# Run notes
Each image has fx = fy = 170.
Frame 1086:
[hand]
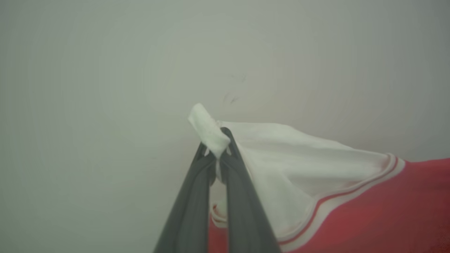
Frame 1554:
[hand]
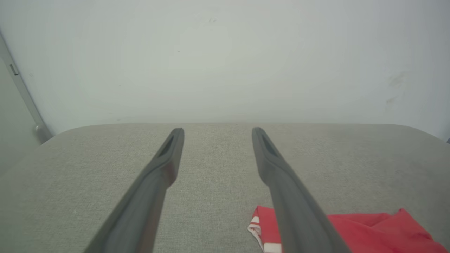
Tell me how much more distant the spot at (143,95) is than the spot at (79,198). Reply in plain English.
It's 38.1 centimeters farther away.
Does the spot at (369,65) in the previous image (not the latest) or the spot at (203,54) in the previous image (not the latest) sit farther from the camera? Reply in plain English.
The spot at (369,65) in the previous image (not the latest) sits farther back.
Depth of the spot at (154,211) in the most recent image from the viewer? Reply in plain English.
Roughly 6.2 centimeters from the viewpoint.
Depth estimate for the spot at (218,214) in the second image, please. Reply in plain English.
Roughly 24.1 centimeters from the viewpoint.
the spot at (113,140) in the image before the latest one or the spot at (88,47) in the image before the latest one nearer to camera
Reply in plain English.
It's the spot at (88,47) in the image before the latest one.
